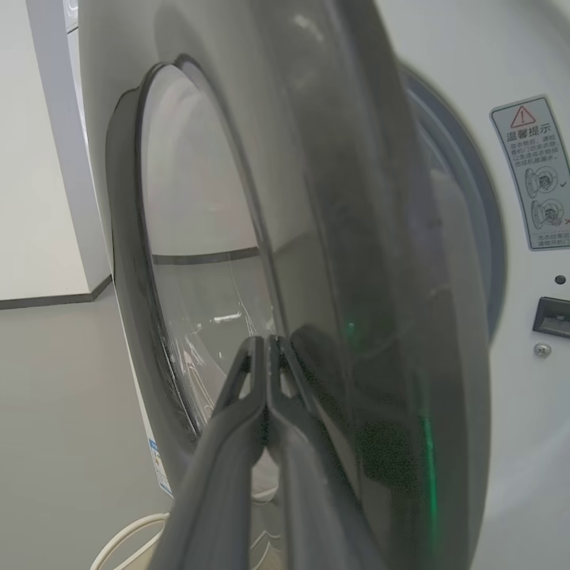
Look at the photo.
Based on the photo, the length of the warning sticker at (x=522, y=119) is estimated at 7 centimeters.
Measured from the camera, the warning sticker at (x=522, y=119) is 17 centimeters away.
